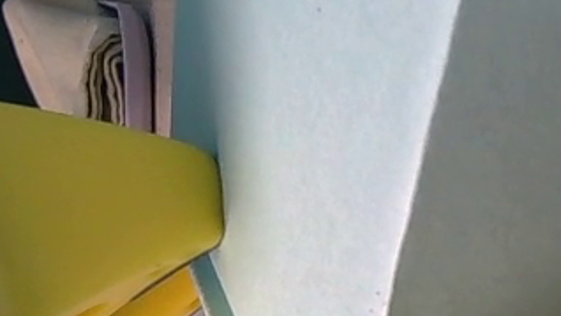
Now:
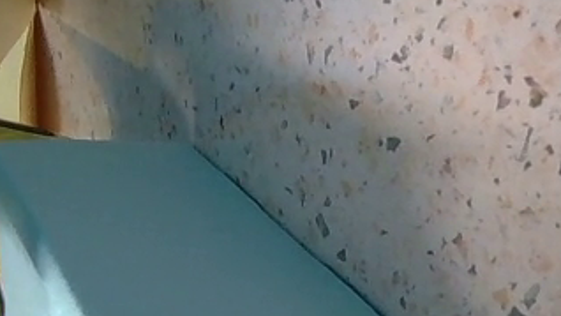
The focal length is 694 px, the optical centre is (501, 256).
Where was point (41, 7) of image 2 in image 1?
out of view
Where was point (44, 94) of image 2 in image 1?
out of view
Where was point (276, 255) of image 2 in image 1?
out of view
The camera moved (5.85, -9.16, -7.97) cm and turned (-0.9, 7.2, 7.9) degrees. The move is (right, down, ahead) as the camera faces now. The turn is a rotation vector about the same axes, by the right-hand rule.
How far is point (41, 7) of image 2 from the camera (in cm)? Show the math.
Same point in image 1: out of view, so can't triangulate
Depth ≈ 25.3 cm
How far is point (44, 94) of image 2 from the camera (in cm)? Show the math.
Same point in image 1: out of view, so can't triangulate
Depth ≈ 27.3 cm
